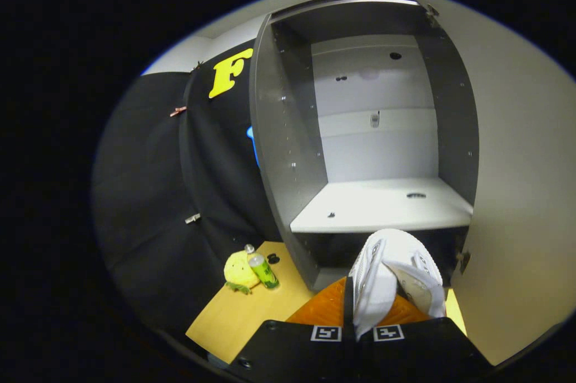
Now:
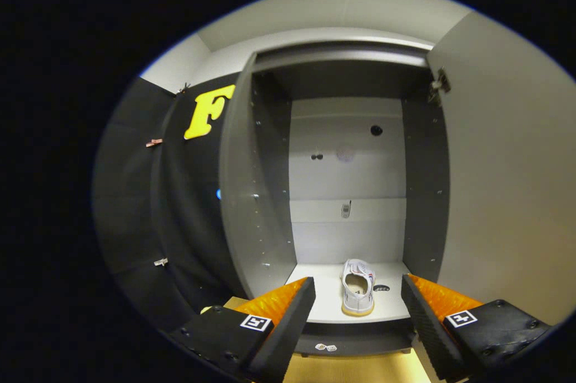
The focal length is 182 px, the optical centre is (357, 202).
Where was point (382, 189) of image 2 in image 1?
[410, 101]
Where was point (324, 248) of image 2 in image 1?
[356, 163]
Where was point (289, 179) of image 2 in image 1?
[317, 100]
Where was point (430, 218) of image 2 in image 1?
[456, 116]
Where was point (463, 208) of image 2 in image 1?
[480, 91]
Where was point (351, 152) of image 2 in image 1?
[374, 72]
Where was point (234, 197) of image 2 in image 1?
[266, 98]
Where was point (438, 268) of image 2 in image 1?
[471, 162]
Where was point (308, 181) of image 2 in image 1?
[336, 100]
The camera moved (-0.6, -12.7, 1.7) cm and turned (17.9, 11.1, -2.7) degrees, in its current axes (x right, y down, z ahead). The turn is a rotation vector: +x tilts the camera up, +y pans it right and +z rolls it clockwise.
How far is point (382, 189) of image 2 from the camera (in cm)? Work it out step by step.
Same point in image 1: (410, 101)
Lens distortion: too large to triangulate
Estimated depth ≈ 51.3 cm
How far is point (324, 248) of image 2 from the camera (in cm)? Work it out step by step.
Same point in image 1: (356, 163)
Lens distortion: too large to triangulate
Estimated depth ≈ 52.9 cm
